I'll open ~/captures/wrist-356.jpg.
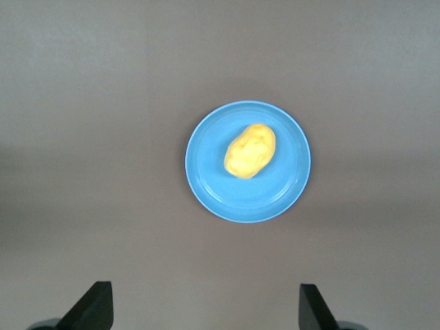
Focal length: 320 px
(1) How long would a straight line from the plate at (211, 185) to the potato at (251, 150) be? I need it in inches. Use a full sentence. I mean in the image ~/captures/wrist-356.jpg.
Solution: In the real scene, the plate at (211, 185) and the potato at (251, 150) are separated by 4.0 inches, point to point.
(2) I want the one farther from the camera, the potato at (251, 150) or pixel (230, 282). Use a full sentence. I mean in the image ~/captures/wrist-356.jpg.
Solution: Looking at the potato at (251, 150) and pixel (230, 282), the one further back is pixel (230, 282).
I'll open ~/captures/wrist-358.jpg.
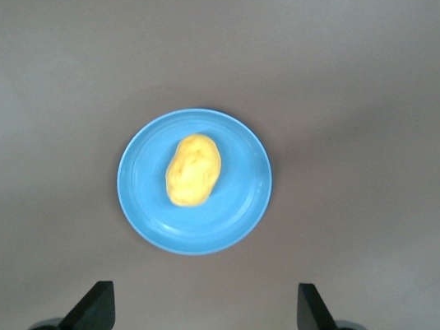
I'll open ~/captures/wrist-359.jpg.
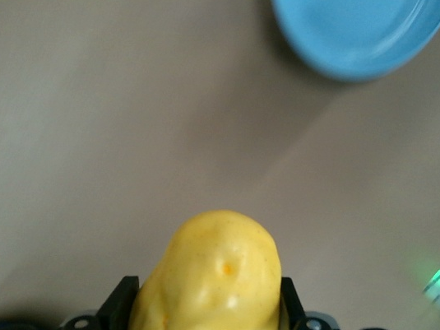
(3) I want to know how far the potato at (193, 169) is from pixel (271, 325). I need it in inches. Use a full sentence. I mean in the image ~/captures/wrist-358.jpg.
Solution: The real-world distance between the potato at (193, 169) and pixel (271, 325) is approximately 12.6 inches.
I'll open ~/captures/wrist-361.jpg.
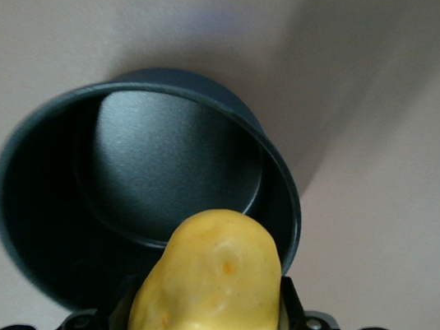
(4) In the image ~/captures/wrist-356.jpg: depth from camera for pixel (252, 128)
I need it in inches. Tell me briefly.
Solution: Pixel (252, 128) has a depth from the camera of 19.2 inches.
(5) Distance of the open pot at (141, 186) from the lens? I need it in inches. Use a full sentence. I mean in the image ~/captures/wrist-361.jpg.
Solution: The camera is separated from the open pot at (141, 186) by 10.0 inches.
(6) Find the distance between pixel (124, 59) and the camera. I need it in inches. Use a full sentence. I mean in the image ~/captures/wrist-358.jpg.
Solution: As far as I can tell, pixel (124, 59) is 15.3 inches from the camera.
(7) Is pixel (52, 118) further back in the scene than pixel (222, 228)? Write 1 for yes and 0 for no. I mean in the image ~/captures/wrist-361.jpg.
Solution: 1
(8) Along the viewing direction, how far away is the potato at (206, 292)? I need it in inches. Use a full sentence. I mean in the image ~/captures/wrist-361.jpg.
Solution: Relative to the camera, the potato at (206, 292) sits at a depth of 5.1 inches.
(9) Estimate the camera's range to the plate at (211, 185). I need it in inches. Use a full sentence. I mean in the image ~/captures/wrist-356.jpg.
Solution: The distance from the camera to the plate at (211, 185) is 21.1 inches.
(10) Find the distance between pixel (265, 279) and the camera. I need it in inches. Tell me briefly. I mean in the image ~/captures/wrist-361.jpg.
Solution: Pixel (265, 279) is at a depth of 5.4 inches.
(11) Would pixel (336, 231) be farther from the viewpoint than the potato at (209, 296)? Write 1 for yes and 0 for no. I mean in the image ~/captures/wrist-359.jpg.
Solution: 1
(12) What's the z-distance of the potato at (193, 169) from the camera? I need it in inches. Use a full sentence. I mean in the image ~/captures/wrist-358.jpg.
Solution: The estimated depth of the potato at (193, 169) from the camera is 15.1 inches.
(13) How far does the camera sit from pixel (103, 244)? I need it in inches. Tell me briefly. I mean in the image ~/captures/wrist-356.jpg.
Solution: Looking through the camera, pixel (103, 244) is about 22.7 inches away.
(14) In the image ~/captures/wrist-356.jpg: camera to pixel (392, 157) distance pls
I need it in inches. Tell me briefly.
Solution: In camera coordinates, pixel (392, 157) has a depth of 20.4 inches.
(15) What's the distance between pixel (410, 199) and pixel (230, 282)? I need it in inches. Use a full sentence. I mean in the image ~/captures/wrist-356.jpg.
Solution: Taking depth into account, pixel (410, 199) and pixel (230, 282) are 13.9 inches apart.
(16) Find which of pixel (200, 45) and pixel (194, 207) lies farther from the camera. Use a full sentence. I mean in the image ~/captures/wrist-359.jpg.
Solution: Comparing pixel (200, 45) with pixel (194, 207), the object at greater depth is pixel (194, 207).
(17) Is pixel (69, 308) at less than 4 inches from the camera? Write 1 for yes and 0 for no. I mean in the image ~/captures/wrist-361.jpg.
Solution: 0
